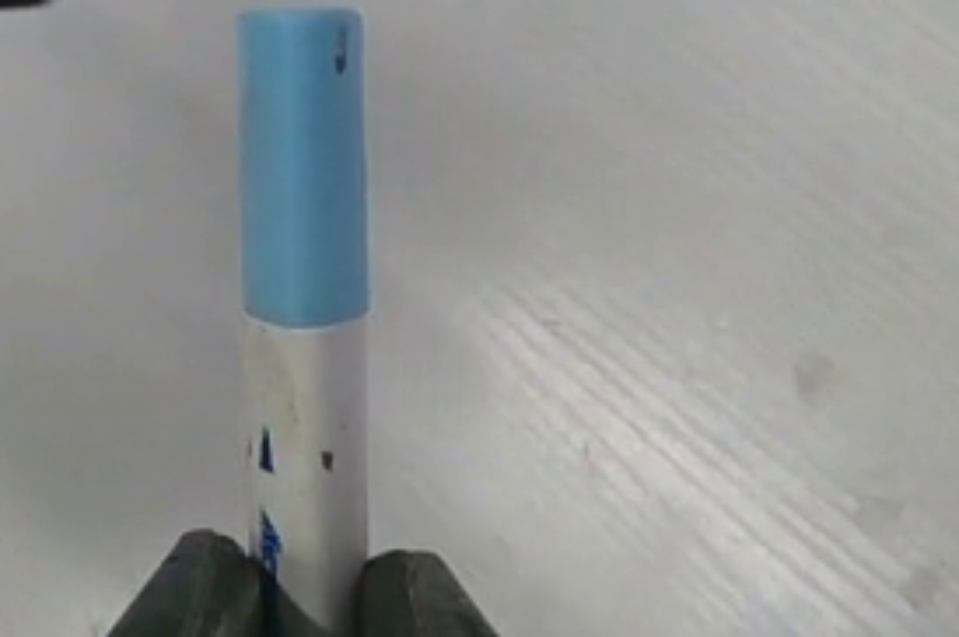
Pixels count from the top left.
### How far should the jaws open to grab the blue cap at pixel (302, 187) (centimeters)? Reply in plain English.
To grasp the blue cap at pixel (302, 187), the gripper must open about 1.1 cm.

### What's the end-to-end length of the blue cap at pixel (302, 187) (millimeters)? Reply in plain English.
The real-world length of the blue cap at pixel (302, 187) comes to approximately 29 mm.

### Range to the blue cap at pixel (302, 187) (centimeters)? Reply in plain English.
Along the camera's viewing axis, the blue cap at pixel (302, 187) is 13.0 cm out.

